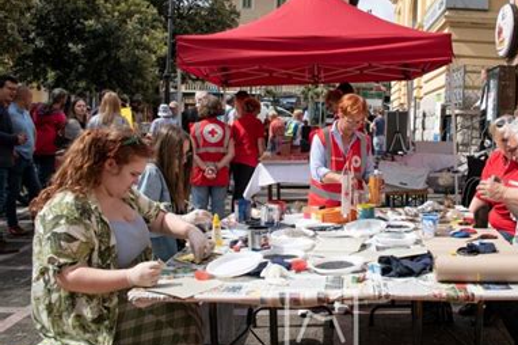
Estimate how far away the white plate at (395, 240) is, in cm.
311.1
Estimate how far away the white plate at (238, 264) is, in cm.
264.6
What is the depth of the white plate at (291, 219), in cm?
398.6
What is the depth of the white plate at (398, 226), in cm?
358.2
